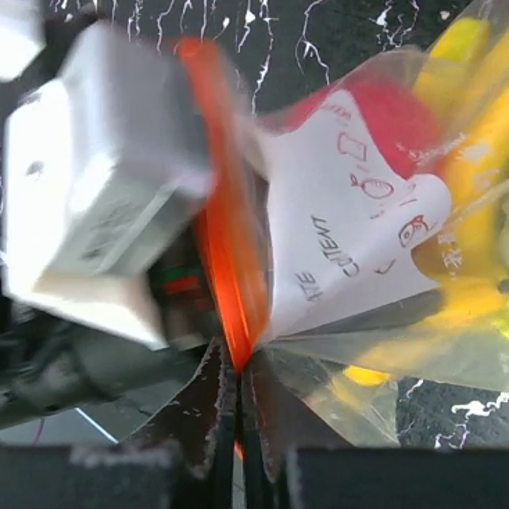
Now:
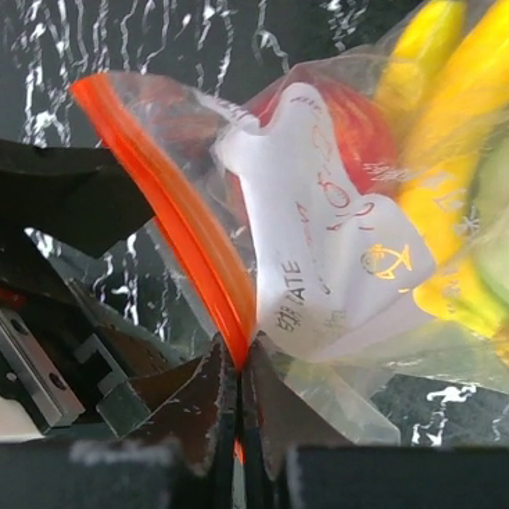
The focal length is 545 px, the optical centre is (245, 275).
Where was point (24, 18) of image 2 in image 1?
[54, 6]
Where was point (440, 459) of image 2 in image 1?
on the gripper
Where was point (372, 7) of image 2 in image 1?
[420, 26]
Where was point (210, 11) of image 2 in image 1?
[251, 16]
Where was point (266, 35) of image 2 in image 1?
[309, 45]
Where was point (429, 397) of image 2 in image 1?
[453, 409]
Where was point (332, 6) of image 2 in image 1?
[379, 21]
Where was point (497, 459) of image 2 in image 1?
on the gripper
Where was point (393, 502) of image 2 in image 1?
on the gripper
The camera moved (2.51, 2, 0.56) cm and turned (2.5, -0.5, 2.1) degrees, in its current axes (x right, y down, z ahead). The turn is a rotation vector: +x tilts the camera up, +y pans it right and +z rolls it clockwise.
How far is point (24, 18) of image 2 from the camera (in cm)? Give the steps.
Same point in image 1: (54, 6)
Lens distortion: small
Corrected for the turn = (54, 6) rotated by (-2.5, 0.5, -2.1) degrees = (54, 43)
Disparity in x = 54 − 24 = 30 px
Pixels from centre = 54 − 245 = -191 px
Depth = (focal length × move right − pixels from centre × move ahead) ÷ disparity = (545 × 2.51 − (-191) × 0.56) ÷ 30 = (1367.95 − (-106.96)) ÷ 30 = 1474.91 ÷ 30 = 49.2 cm
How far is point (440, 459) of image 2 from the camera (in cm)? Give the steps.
Same point in image 1: it moves with the camera, so can't triangulate
Estimated depth ≈ 3.4 cm
